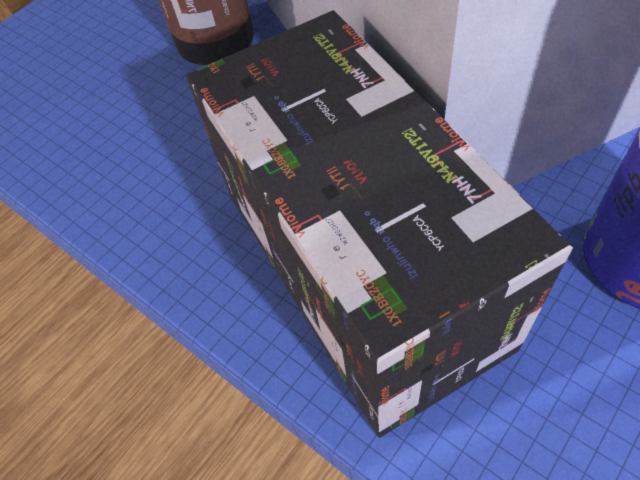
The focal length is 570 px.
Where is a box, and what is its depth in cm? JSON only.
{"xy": [376, 216], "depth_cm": 16.6}
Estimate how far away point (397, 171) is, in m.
0.17
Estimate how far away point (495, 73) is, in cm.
19.2
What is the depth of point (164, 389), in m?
1.15
